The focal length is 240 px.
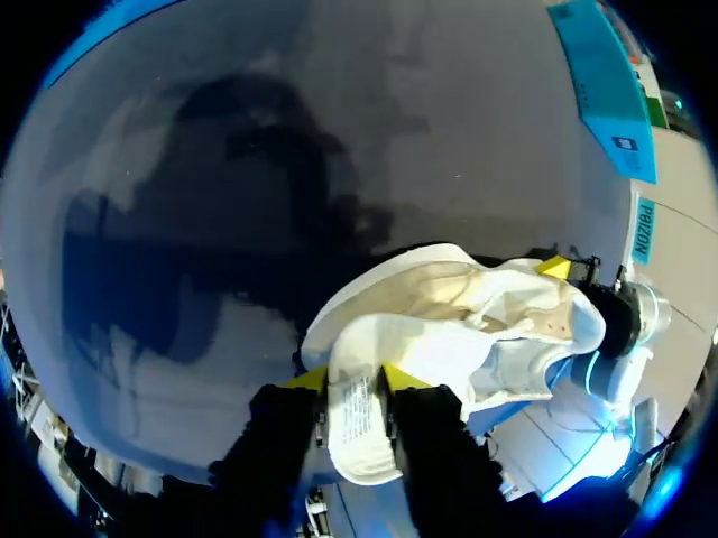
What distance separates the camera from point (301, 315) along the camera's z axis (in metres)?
0.169

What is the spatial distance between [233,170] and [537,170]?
0.941 ft

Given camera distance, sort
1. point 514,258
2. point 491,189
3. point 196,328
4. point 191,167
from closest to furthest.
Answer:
point 191,167 < point 196,328 < point 491,189 < point 514,258

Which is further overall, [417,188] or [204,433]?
[204,433]

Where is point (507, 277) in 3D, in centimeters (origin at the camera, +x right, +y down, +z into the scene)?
(12.1, 0.2, 16.4)

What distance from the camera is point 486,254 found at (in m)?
0.199

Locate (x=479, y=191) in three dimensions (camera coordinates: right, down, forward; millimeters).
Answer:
(104, -71, 174)

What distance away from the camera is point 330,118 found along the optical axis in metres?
0.127

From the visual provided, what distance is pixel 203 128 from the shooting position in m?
0.106

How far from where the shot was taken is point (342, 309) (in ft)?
0.469

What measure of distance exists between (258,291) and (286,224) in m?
0.051

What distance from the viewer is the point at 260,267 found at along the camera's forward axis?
14.9cm

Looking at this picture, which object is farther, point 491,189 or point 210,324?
point 491,189

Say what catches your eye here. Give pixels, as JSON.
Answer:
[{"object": "white tag", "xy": [357, 413]}, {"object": "white fabric shoe", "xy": [449, 324]}]

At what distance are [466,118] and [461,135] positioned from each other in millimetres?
18

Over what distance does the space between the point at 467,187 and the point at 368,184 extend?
0.281 ft

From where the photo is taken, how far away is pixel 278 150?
4.99 inches

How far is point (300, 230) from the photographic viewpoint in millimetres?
148
